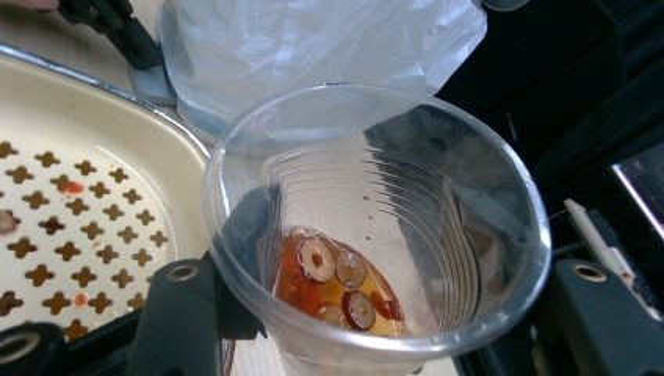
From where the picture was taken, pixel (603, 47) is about 138.5 cm away.
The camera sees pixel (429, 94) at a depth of 29.0 cm.
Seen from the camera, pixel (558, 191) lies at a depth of 189.7 cm.
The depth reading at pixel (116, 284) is 13.0 cm.
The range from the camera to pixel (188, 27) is 24.6 cm.
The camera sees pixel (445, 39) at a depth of 25.1 cm.
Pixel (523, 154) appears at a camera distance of 175.7 cm.
